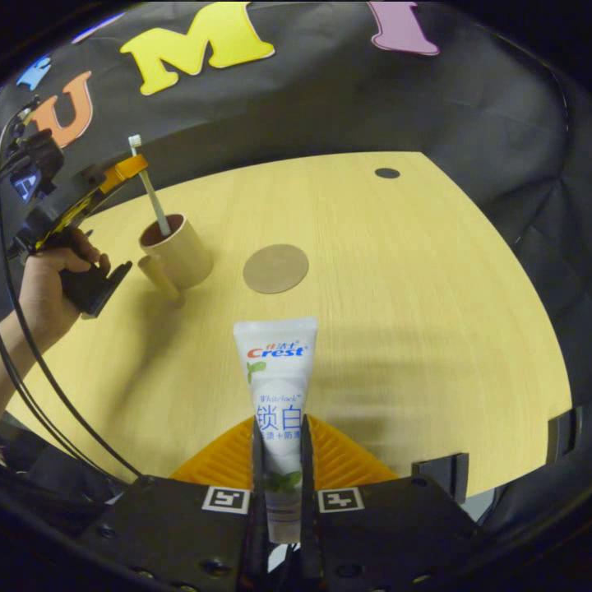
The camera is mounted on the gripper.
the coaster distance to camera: 37 centimetres
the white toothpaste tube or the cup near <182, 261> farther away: the cup
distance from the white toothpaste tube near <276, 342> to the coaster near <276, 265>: 25 centimetres
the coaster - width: 9 centimetres
